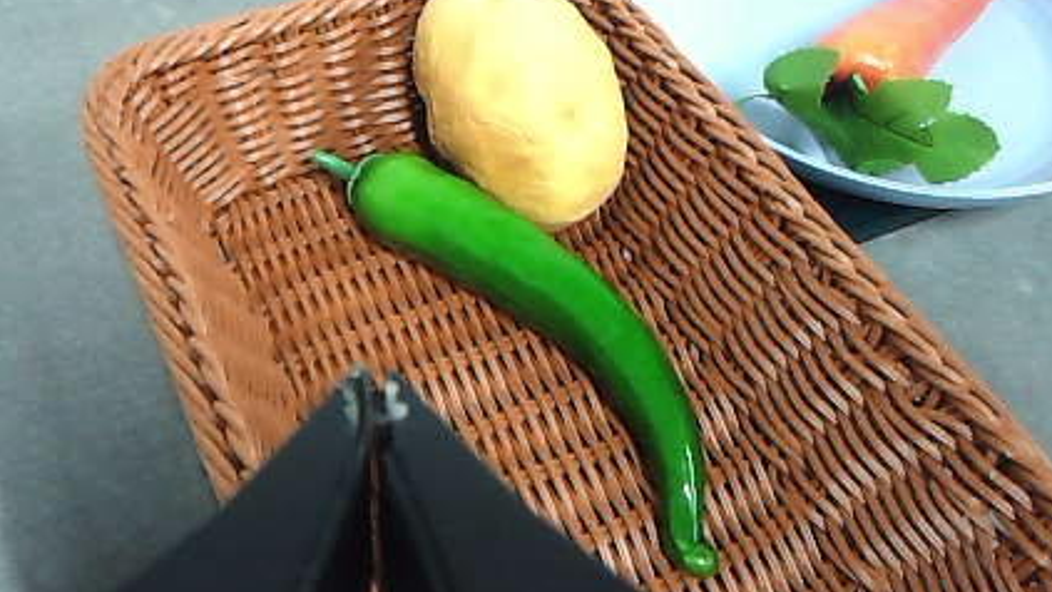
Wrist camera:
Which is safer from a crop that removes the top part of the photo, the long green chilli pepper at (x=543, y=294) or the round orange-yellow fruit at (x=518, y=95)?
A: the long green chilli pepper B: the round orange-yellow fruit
A

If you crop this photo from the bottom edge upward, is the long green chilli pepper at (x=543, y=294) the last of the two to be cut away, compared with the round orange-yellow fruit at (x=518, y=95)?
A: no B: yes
A

